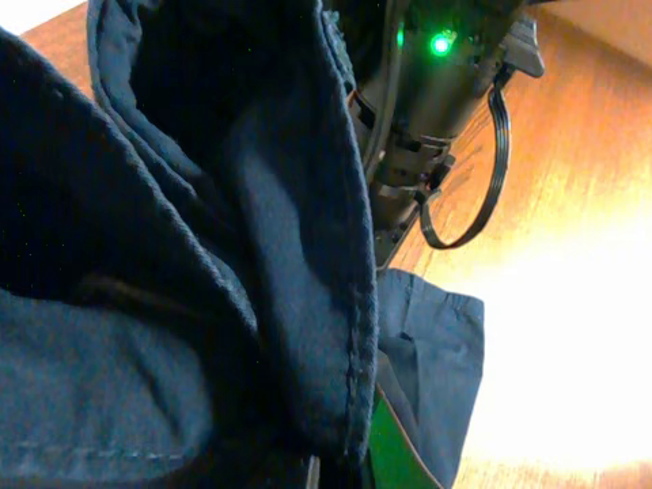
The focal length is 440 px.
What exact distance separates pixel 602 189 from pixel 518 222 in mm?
136

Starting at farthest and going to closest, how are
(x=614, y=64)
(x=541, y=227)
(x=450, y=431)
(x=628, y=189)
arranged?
1. (x=614, y=64)
2. (x=628, y=189)
3. (x=541, y=227)
4. (x=450, y=431)

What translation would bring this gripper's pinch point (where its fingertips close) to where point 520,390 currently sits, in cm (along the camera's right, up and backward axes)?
(14.3, -7.6, -22.9)

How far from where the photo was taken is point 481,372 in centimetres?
31.9

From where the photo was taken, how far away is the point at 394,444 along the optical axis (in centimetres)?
6.5

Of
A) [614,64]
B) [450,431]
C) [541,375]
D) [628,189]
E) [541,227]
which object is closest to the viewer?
[450,431]

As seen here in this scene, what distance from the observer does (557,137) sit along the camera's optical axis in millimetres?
494

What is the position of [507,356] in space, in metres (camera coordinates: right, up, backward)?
(0.141, -0.087, -0.336)

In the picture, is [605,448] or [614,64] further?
[614,64]

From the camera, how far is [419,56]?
0.584 feet

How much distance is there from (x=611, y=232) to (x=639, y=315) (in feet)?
0.29

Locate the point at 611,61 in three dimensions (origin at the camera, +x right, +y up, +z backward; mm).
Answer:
(424, 271, -629)

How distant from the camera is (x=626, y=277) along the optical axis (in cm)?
40.4

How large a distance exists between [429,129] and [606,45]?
0.64m

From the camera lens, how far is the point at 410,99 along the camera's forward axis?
192 millimetres

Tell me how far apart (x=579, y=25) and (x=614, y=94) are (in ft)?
0.53

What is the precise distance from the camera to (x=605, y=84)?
589 millimetres

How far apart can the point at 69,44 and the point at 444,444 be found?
0.46 metres

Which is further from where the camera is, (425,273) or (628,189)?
(628,189)

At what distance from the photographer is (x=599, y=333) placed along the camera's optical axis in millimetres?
365

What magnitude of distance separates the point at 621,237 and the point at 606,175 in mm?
87

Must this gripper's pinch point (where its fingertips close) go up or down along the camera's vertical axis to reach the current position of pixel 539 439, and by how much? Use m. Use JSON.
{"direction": "down", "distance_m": 0.106}

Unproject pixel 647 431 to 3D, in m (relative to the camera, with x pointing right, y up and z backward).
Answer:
(0.251, -0.146, -0.330)

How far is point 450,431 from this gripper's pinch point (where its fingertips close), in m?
0.23

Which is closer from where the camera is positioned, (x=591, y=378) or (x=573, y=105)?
(x=591, y=378)

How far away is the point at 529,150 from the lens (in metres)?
0.47
